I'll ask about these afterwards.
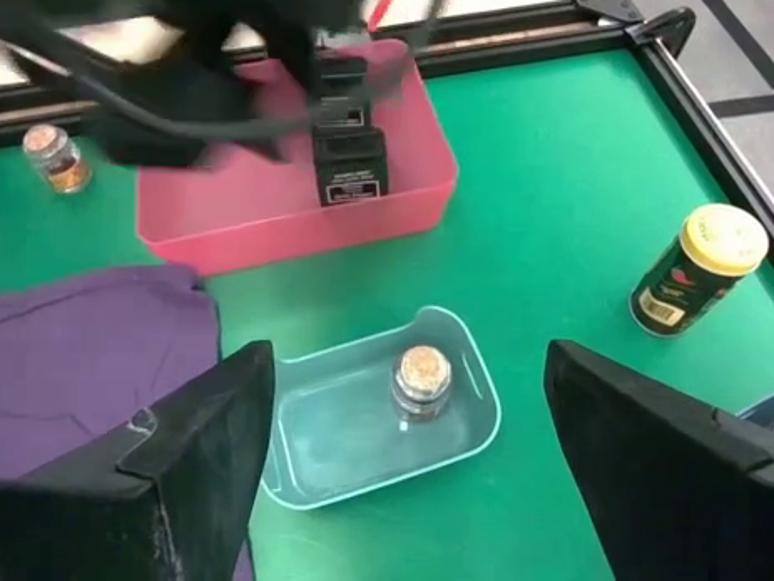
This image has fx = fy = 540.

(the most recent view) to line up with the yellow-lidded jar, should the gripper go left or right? Right
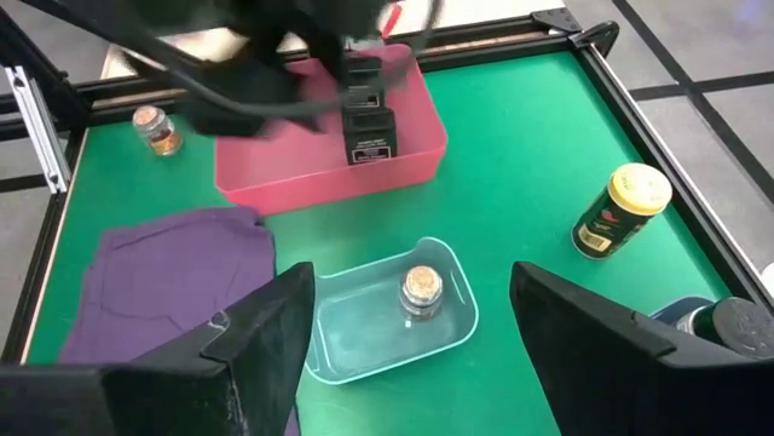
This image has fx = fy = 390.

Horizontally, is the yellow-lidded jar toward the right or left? Right
